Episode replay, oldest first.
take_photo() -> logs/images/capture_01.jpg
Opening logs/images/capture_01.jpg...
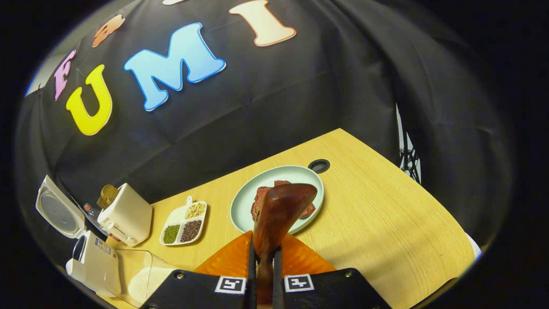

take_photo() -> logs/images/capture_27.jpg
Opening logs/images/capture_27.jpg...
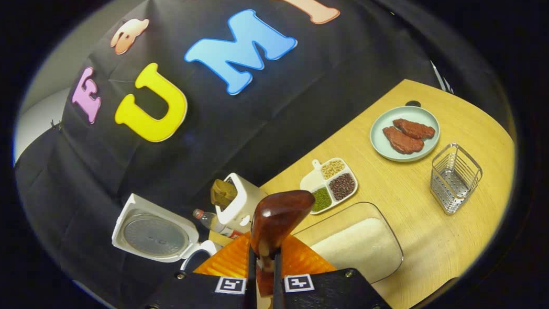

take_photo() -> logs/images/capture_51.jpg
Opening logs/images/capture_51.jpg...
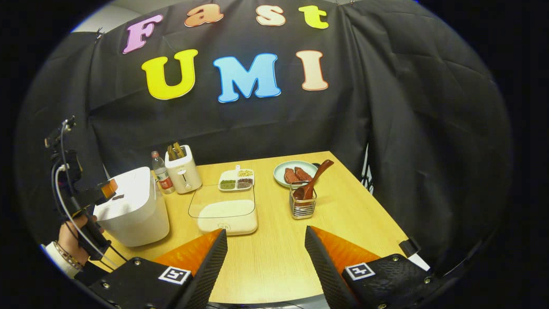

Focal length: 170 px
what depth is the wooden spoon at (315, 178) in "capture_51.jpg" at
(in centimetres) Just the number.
48.6
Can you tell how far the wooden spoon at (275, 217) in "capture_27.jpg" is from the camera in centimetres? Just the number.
7.3
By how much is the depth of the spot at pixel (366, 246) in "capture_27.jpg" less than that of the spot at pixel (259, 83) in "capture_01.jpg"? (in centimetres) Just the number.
27.0
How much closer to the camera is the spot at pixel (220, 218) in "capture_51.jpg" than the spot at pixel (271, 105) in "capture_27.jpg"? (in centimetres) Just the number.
16.9
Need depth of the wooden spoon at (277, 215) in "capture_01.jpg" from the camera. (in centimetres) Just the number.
7.5
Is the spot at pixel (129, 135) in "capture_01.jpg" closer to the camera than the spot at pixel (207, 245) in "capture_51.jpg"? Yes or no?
no
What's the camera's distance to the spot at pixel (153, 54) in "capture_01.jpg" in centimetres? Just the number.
38.4
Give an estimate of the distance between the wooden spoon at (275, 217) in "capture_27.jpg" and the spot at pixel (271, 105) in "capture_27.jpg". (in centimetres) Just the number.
56.8
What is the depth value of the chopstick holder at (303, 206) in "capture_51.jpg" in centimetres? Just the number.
48.4
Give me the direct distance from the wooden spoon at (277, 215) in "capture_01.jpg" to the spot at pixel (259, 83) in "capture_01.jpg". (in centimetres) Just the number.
53.3
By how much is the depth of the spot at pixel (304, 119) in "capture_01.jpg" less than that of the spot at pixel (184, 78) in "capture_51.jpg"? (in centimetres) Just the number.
12.4
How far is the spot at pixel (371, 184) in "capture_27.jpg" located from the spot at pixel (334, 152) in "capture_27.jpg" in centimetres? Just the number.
19.5
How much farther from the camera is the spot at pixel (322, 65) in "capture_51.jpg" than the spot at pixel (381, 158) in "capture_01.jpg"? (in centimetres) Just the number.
52.4
